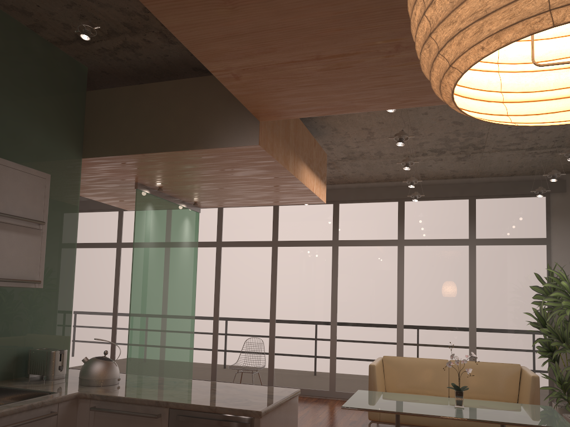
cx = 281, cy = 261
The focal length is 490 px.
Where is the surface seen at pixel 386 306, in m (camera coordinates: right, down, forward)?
(1.61, 0.69, 7.50)

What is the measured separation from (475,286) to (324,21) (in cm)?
570

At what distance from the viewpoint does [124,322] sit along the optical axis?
8.93m

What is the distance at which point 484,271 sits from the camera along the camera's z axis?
23.3 feet

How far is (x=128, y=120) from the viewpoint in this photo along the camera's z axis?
3944mm

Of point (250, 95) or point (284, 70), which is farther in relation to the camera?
point (250, 95)

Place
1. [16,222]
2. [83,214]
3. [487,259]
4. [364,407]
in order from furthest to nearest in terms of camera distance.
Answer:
[83,214], [487,259], [364,407], [16,222]

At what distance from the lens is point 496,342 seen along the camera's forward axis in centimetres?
698

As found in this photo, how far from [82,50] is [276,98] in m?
1.76

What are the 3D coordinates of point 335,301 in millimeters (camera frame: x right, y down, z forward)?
(859, 639, 7746)

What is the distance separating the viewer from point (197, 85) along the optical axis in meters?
3.77

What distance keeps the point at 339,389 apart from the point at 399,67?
19.0 feet

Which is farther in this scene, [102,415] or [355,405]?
[355,405]

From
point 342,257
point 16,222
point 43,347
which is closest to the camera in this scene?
point 16,222

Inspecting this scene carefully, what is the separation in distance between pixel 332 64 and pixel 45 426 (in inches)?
101

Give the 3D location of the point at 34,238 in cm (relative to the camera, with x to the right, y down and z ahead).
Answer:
(-156, -14, 310)

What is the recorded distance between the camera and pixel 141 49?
3794 mm

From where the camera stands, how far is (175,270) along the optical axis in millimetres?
5544

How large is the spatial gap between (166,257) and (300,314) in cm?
313

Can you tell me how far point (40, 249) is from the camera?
3145mm

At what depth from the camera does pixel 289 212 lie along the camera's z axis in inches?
320

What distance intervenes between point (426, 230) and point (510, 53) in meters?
6.87
